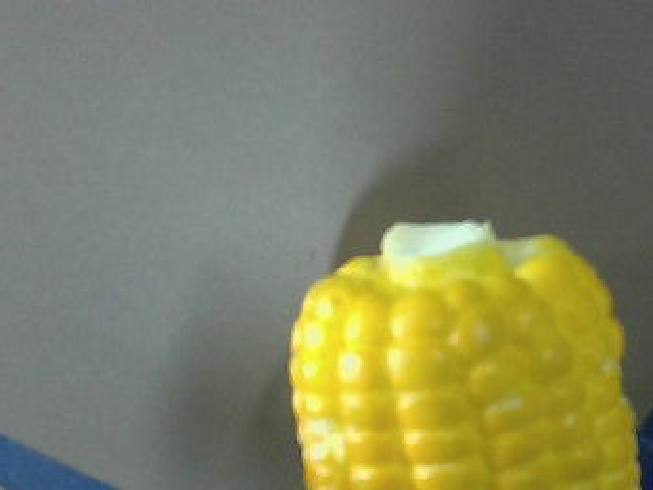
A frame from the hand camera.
**Question:** Distance of the spot at 332,257 from the lens?
A) 31 cm
B) 16 cm
C) 58 cm
**Answer:** B

**Question:** What's the straight distance from the spot at 506,481 over to the spot at 355,473, in centimetres?
**Answer:** 2 cm

**Question:** Which one is deeper in the image, the spot at 355,473 or the spot at 652,73?
A) the spot at 652,73
B) the spot at 355,473
**Answer:** A

**Question:** What's the camera-distance offset of the spot at 278,163 beyond the spot at 506,481?
A) 12 cm
B) 3 cm
C) 6 cm
**Answer:** C

**Question:** depth from camera for the spot at 542,217
A) 16 cm
B) 8 cm
C) 33 cm
D) 68 cm
**Answer:** A

**Question:** Tell me how far into the scene the spot at 272,448 sits, measured from the camera.
A) 10 cm
B) 17 cm
C) 30 cm
D) 5 cm
**Answer:** B

**Question:** Not the pixel distance, the real one: how far is the spot at 278,163 from the spot at 542,217?
A) 5 cm
B) 3 cm
**Answer:** A

